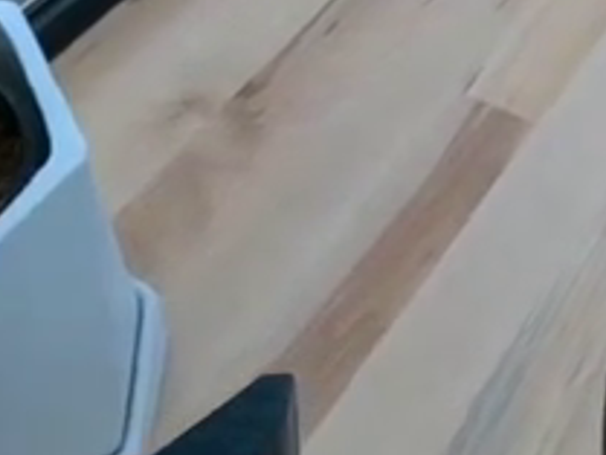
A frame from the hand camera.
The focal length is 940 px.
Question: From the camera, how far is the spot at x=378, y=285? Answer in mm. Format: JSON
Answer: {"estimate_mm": 385}

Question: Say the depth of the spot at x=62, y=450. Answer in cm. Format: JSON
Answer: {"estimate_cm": 30.9}

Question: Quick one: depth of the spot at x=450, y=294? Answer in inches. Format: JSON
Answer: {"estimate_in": 15.0}

